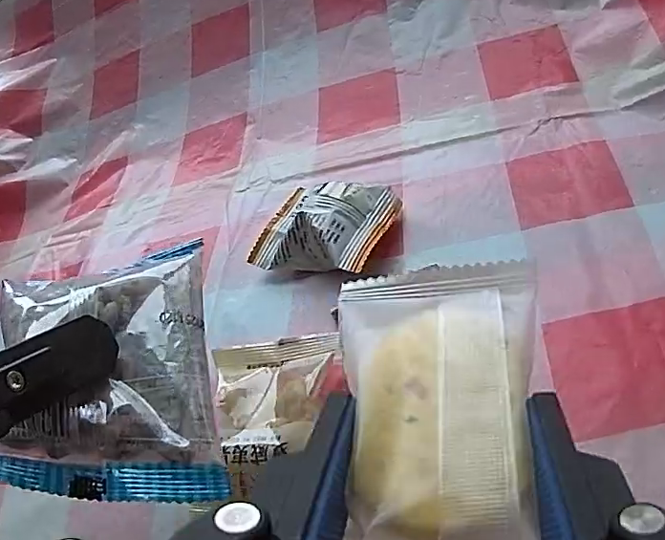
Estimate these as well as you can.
Q: Find the distance between pixel [339, 111] and the camera. Answer in cm.
A: 38.2 cm or so.
Q: How far does pixel [646, 375] lie from the point of view of this shot? Answer in cm.
A: Close to 19.3 cm.
Q: At which pixel can you see a pale yellow cake, and how far away, in cm? It may not be in the frame, in which case answer "not visible".
A: [439, 419], 11.4 cm
